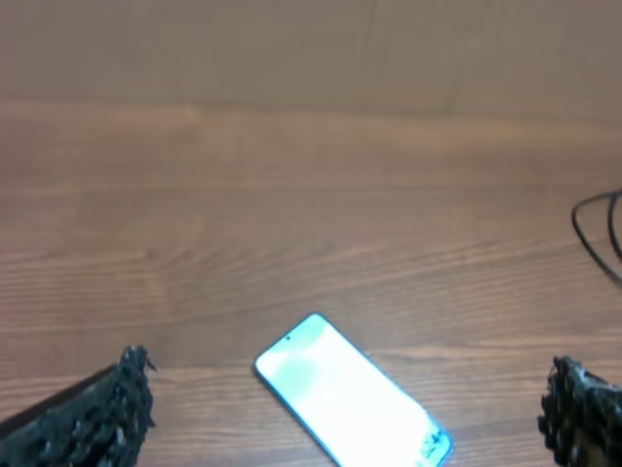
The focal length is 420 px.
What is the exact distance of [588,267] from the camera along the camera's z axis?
0.447 meters

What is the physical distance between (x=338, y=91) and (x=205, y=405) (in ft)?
1.440

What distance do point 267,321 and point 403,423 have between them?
145 millimetres

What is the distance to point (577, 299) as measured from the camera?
418 millimetres

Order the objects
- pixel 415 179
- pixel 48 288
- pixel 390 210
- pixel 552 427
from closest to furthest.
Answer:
pixel 552 427 < pixel 48 288 < pixel 390 210 < pixel 415 179

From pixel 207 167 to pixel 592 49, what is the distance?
0.564 m

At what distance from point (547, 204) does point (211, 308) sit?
16.65 inches

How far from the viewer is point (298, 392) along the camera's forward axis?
337 millimetres

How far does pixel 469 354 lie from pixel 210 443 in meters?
0.229

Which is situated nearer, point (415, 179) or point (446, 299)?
point (446, 299)

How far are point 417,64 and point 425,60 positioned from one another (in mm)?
12

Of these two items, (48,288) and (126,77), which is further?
(126,77)

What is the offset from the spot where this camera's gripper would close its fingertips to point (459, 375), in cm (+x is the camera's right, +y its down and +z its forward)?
(12.2, 9.1, 26.3)

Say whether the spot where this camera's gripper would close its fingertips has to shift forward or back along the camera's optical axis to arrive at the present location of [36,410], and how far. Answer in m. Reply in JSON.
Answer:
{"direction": "back", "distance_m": 0.022}

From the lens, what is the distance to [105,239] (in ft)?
1.419

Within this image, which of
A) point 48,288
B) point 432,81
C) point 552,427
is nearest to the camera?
point 552,427

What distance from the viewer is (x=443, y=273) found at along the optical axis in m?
0.431

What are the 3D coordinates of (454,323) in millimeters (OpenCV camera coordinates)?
(138, 86, 392)

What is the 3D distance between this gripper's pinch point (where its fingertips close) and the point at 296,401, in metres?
0.257

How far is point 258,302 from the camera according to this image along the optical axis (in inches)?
15.58

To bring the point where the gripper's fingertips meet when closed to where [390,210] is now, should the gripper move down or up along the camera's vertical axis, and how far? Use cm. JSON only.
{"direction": "up", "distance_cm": 6.0}

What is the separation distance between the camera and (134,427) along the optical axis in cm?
9.3

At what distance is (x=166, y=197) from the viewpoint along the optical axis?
1.558 feet

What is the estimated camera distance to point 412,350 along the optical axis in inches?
14.63

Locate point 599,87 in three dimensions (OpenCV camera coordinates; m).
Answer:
(0.452, -0.230, 0.614)

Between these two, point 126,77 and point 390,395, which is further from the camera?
point 126,77

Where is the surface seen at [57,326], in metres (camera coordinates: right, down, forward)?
(-0.209, 0.077, 0.371)
